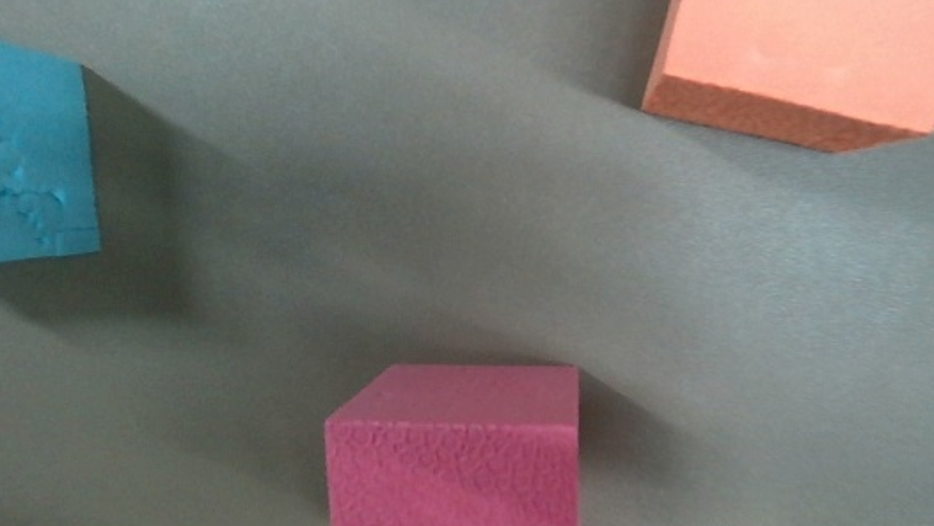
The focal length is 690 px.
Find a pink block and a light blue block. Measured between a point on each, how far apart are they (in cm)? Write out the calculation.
Pink block: pixel (450, 459), depth ~ 15.8 cm
Light blue block: pixel (36, 164), depth ~ 19.4 cm
Gap in the image plane ~ 14.5 cm
Depth gap = 19.4 - 15.8 = 3.6 cm
Straight-line distance = sqrt(gap in the image plane**2 + depth gap**2) = sqrt(14.5**2 + 3.6**2) = 14.9 cm
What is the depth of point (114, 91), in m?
0.212
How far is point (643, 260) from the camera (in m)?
0.209
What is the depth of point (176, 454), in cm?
22.6
